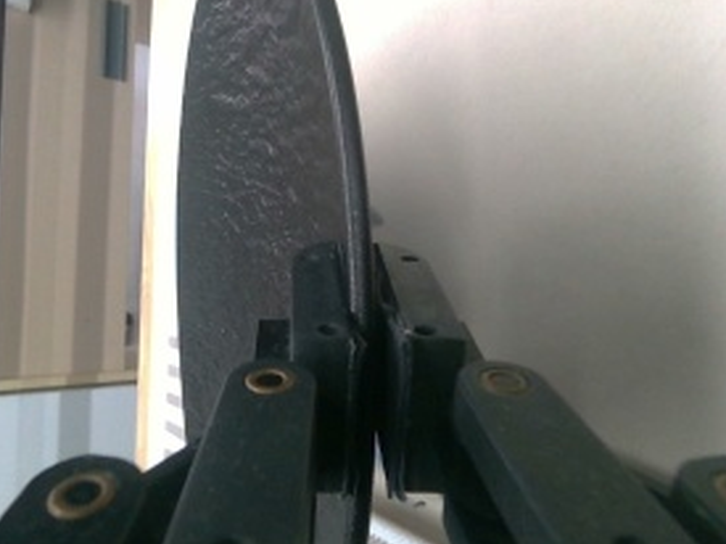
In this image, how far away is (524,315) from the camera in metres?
0.202

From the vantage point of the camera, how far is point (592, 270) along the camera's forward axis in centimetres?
18.4

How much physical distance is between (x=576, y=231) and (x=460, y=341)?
0.405ft

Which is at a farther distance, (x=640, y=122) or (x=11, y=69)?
(x=11, y=69)

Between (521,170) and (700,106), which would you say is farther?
(521,170)

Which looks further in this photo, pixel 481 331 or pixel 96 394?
pixel 96 394

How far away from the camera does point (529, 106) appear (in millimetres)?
202

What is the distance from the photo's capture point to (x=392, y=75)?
0.834 feet

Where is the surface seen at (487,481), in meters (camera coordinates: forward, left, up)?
(0.065, -0.013, -0.023)

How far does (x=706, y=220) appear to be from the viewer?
161 mm

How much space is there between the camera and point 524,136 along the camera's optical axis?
203 millimetres

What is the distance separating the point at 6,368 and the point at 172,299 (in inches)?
43.62

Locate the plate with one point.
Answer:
(257,191)

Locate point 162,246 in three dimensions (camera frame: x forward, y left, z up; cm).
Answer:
(47.3, 17.2, 2.1)

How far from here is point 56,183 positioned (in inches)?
54.82

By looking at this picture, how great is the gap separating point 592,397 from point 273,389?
0.455 feet

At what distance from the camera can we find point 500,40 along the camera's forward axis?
0.212 metres

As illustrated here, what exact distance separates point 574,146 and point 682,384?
0.077 m
